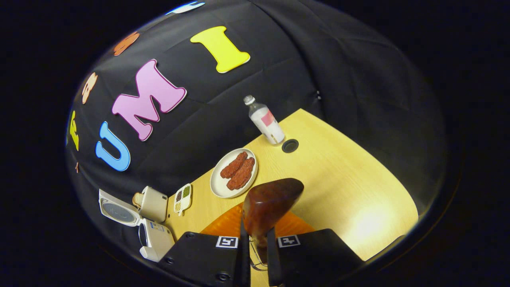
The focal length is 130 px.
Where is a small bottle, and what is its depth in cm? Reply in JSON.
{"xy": [261, 116], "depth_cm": 37.1}
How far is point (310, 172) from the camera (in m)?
0.30
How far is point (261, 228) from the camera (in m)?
0.07
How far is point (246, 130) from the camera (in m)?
0.66
